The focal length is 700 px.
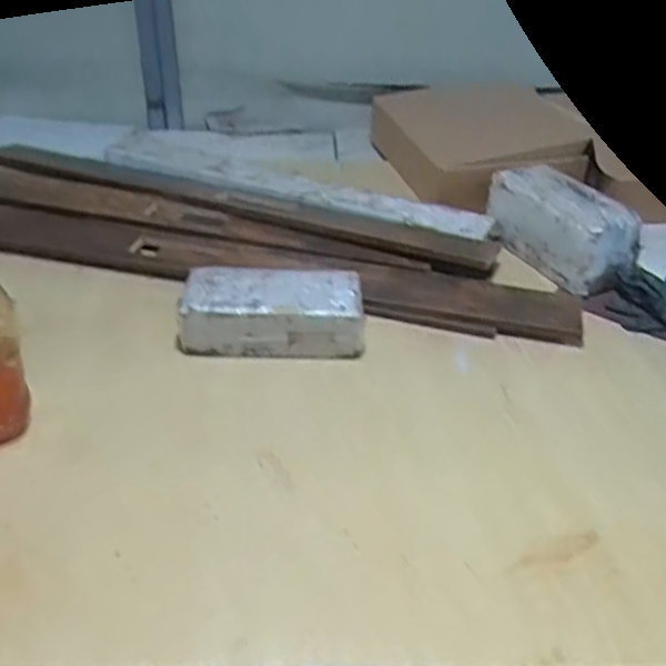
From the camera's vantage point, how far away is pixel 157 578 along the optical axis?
0.574 m

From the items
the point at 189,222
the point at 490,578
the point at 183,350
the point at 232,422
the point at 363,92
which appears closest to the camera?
the point at 490,578

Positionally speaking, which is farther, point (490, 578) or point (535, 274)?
point (535, 274)

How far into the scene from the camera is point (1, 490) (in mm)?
635

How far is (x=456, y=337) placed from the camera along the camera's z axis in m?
0.844

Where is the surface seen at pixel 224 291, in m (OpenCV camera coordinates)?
(-0.123, -0.047, 0.801)

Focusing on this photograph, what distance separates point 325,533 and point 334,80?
1089 millimetres

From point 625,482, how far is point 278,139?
3.374 feet

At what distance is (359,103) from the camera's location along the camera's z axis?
4.643 ft

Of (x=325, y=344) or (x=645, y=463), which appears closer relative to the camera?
(x=645, y=463)

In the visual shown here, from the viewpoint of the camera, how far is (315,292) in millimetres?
822

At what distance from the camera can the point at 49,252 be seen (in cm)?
108.3

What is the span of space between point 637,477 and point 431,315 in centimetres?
29.8

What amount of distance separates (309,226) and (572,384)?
40.9cm

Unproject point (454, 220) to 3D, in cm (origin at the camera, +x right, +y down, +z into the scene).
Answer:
(17.7, -16.4, 102.7)

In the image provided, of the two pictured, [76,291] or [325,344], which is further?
[76,291]

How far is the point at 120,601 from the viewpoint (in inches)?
22.36

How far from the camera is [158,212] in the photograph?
1.062 meters

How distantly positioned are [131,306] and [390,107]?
66.6 cm

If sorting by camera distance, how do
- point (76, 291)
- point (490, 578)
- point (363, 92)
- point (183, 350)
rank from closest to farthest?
1. point (490, 578)
2. point (183, 350)
3. point (76, 291)
4. point (363, 92)

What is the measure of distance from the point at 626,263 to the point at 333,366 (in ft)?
1.393

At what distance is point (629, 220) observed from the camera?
36.48 inches

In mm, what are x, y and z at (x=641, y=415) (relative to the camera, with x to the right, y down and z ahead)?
(327, 88, 748)
